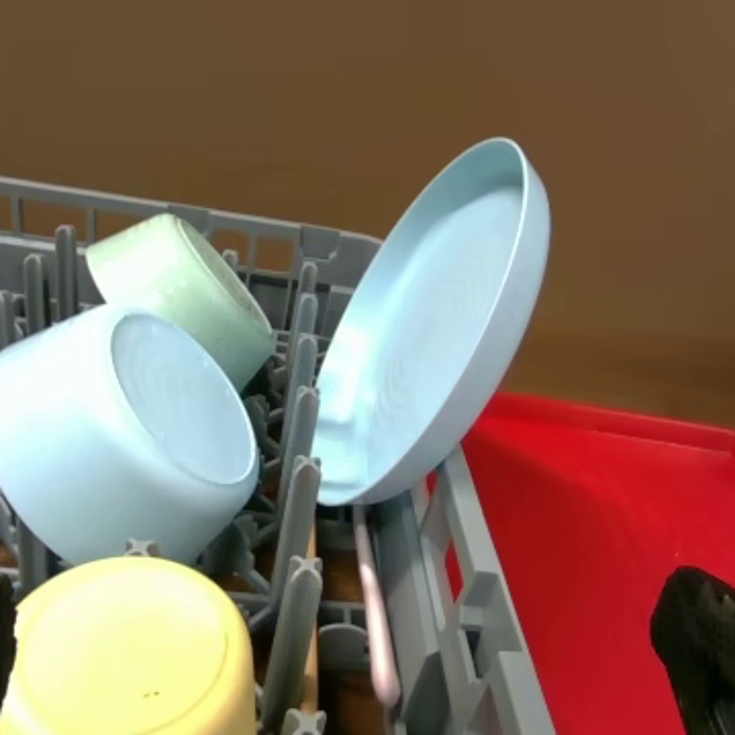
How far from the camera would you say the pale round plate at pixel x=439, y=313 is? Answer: 33.4 centimeters.
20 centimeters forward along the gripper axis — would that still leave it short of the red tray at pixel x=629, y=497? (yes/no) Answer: Yes.
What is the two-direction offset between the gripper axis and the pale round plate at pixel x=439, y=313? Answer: 5.1 centimeters right; 5.0 centimeters down.
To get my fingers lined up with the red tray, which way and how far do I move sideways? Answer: 18.8 centimeters right.
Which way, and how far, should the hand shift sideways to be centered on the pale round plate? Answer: 5.1 centimeters right.
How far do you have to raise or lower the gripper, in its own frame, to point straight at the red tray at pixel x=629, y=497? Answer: 18.9 centimeters down.
